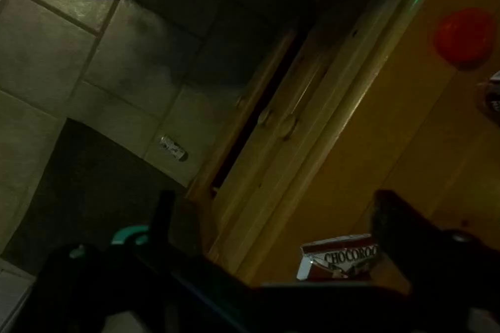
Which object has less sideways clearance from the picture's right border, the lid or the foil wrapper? the lid
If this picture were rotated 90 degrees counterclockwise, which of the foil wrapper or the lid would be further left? the lid
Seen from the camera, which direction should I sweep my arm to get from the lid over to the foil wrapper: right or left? left
